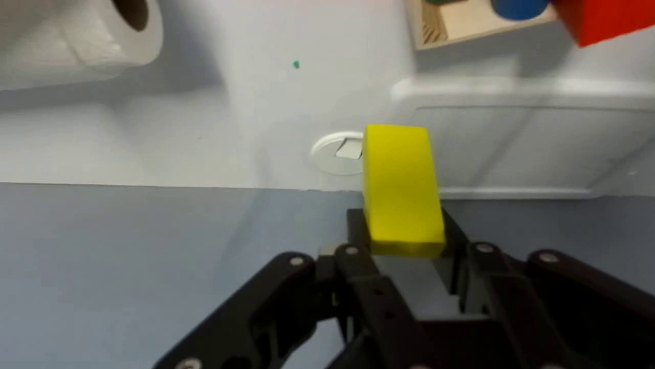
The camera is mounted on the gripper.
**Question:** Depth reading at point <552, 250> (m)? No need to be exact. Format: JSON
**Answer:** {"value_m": 0.12}

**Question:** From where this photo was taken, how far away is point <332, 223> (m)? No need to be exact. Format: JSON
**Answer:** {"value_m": 0.47}

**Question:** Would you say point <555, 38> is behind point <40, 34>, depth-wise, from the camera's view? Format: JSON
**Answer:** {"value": true}

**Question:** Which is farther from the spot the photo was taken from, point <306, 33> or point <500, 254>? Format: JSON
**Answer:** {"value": "point <306, 33>"}

